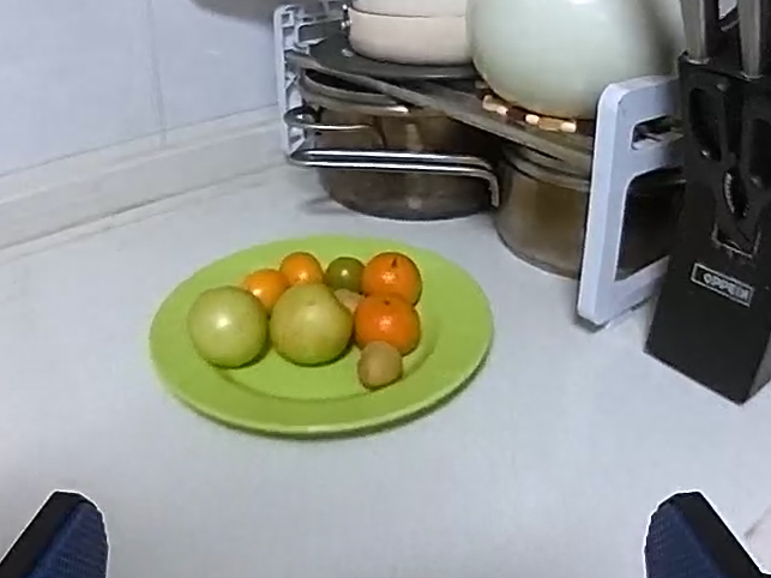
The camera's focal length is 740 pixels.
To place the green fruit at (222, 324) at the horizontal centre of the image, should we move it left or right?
right
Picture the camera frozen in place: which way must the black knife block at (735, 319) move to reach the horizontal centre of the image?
left
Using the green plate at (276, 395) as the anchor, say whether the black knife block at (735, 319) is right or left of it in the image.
right
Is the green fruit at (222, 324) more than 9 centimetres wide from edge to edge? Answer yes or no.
No
